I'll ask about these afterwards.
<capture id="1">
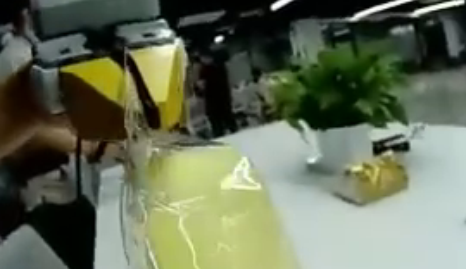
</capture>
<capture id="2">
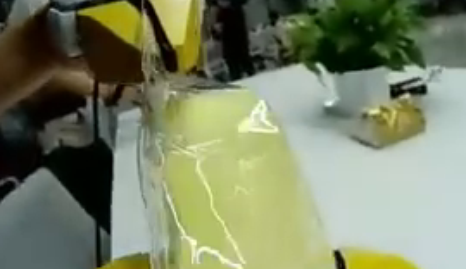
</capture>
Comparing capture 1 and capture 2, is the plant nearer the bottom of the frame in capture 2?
no
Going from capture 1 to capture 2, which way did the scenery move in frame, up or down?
up
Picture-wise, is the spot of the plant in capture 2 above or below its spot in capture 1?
above
